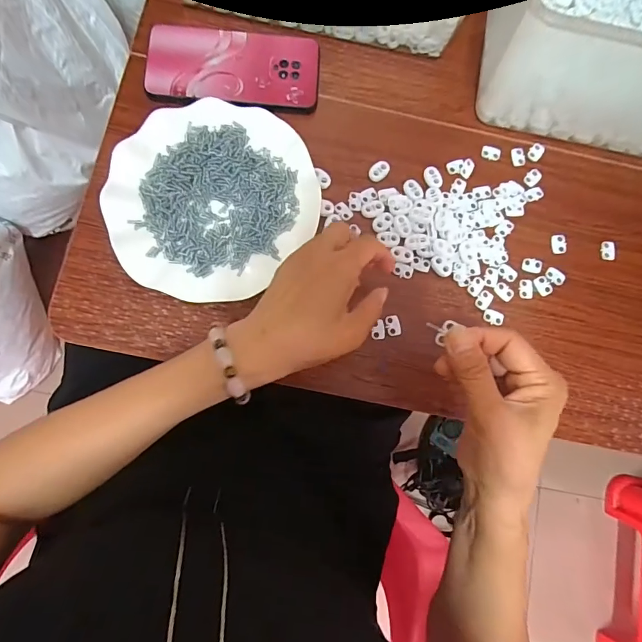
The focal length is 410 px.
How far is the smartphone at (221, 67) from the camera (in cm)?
40.9
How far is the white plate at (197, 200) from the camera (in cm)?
37.8
